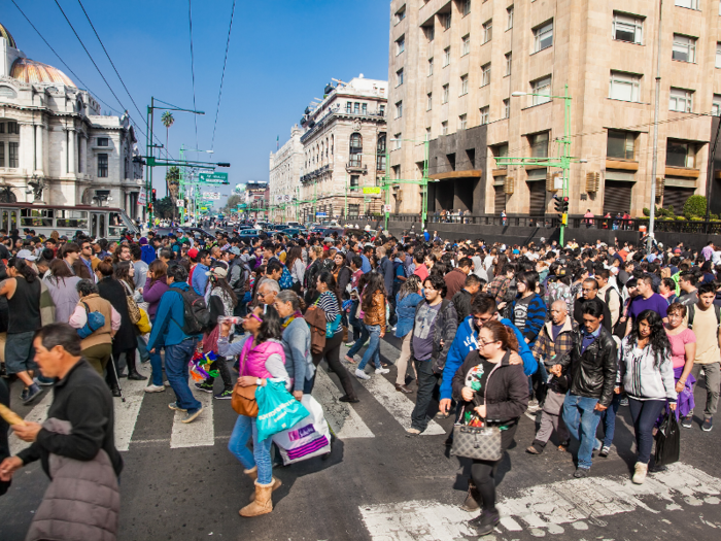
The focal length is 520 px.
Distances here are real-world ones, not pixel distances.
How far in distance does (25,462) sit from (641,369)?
532 centimetres

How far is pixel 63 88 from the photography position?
204 feet

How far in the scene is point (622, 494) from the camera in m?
5.07

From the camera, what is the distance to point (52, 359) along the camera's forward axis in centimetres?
297

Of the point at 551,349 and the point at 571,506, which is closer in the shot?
the point at 571,506

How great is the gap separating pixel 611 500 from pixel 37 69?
8165 centimetres

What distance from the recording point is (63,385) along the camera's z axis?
2.98 m

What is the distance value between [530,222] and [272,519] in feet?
96.7

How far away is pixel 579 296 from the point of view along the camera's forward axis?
27.6 feet

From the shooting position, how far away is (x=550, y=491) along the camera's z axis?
5090 millimetres

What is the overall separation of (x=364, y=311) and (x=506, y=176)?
3120 centimetres

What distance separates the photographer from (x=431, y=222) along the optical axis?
1715 inches

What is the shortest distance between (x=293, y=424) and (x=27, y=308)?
490 centimetres

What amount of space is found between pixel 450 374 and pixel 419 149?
48.2 m

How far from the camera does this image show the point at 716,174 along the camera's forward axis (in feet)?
112

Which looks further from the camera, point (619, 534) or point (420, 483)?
point (420, 483)

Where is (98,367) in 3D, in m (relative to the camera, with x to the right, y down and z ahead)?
(-3.03, 1.12, 5.96)

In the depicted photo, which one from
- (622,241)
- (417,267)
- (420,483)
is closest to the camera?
(420,483)

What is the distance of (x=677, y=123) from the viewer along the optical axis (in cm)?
3228

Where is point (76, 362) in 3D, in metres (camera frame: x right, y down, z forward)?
(-1.69, 0.55, 3.07)

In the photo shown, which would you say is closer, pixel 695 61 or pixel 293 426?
pixel 293 426

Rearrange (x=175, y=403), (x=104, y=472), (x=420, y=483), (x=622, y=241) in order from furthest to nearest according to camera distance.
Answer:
(x=622, y=241), (x=175, y=403), (x=420, y=483), (x=104, y=472)

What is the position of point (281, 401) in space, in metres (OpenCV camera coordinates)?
(-0.67, 1.11, 4.37)
